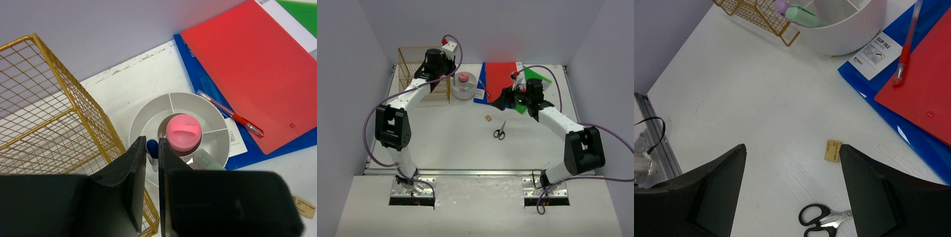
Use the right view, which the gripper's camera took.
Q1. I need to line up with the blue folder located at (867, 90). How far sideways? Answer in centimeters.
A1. 11.7 centimeters to the right or so.

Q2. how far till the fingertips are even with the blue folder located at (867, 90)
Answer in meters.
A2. 0.156 meters along the approach axis.

